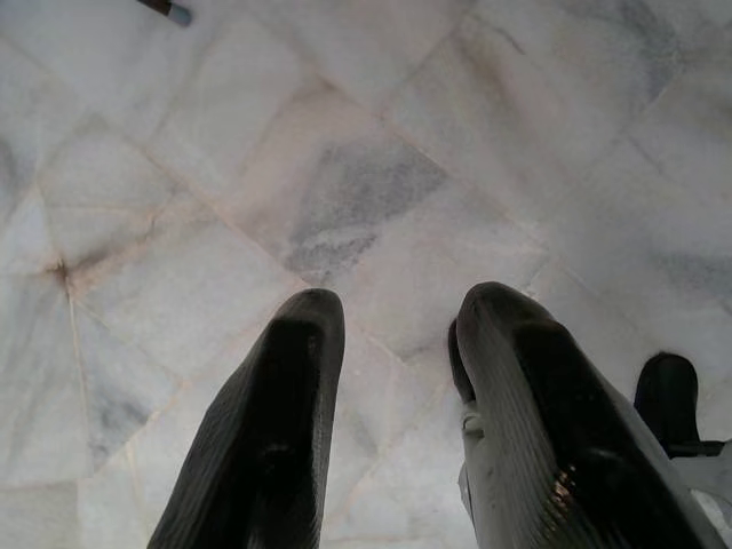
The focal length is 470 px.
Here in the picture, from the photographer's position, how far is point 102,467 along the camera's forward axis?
2.295 feet

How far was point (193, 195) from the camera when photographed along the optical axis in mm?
699

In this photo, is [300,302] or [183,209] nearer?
[300,302]

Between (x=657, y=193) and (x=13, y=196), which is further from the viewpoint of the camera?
(x=13, y=196)

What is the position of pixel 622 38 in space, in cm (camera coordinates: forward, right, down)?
(66.0, 35.7, -34.0)

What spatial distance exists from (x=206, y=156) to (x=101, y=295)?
0.878ft

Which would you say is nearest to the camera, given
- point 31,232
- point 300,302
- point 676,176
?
point 300,302

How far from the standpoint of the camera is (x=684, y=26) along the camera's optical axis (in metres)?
0.655

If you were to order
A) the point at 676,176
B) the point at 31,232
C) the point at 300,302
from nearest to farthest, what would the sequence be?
the point at 300,302 < the point at 676,176 < the point at 31,232

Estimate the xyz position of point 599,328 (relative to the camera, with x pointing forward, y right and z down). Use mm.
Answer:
(641, 314, 72)

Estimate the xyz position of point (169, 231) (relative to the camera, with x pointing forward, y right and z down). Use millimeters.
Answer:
(701, -304, -68)

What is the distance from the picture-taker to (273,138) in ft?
2.265

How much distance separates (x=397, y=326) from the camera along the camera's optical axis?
2.168 ft

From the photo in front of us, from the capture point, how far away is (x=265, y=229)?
2.251ft

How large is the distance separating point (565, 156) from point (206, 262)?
0.541m

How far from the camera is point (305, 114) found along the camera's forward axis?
0.688 meters

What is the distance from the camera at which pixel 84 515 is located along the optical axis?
0.700m

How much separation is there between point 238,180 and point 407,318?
1.060 feet

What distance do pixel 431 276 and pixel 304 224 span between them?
198 millimetres

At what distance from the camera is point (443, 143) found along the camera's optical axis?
2.195 ft

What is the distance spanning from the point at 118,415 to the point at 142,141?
42.0cm

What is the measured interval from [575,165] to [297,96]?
41.3cm
